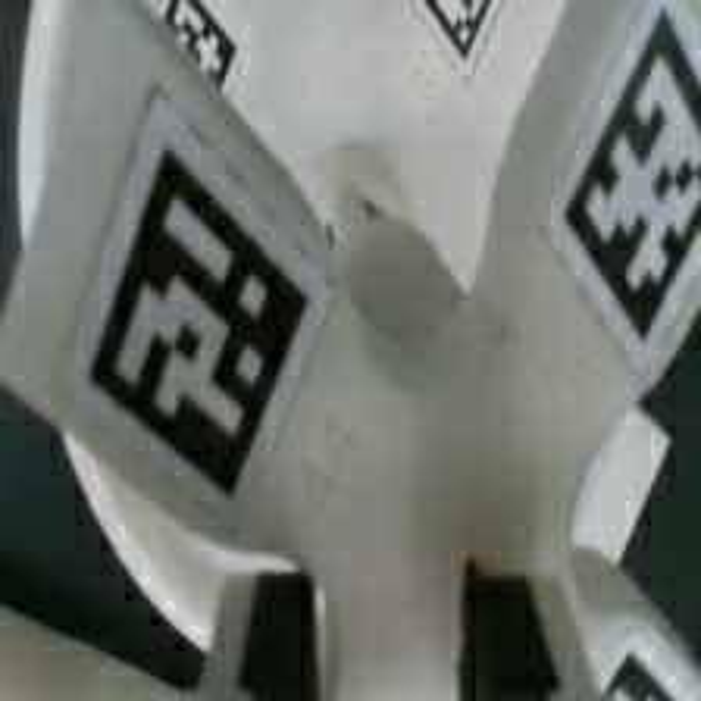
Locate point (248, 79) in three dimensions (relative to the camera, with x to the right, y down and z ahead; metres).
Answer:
(-0.034, -0.048, 0.159)

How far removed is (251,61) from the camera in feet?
0.52

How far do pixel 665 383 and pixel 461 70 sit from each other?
127 mm

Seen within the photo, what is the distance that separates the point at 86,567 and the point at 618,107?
0.650ft

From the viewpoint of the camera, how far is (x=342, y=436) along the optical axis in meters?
0.07

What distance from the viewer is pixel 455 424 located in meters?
0.07

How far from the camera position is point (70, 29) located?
0.479 ft

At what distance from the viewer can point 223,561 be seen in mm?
196

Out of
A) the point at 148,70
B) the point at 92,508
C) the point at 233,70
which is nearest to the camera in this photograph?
the point at 148,70

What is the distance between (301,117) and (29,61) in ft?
0.27

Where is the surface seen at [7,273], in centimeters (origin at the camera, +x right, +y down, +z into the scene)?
(-11.4, -1.3, 16.3)

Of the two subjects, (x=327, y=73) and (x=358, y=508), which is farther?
(x=327, y=73)

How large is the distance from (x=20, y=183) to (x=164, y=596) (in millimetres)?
95

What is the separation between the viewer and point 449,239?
0.592 feet

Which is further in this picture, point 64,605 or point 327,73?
point 64,605

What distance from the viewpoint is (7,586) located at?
18.6cm

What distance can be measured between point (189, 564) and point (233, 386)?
0.15 metres

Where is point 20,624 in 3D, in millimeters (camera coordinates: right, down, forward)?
(-129, 60, 190)

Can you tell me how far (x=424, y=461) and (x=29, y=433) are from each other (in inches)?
6.47

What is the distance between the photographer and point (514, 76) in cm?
17.0

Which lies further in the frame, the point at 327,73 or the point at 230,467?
the point at 327,73

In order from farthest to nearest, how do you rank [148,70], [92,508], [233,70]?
1. [92,508]
2. [233,70]
3. [148,70]

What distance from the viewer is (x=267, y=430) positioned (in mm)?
62
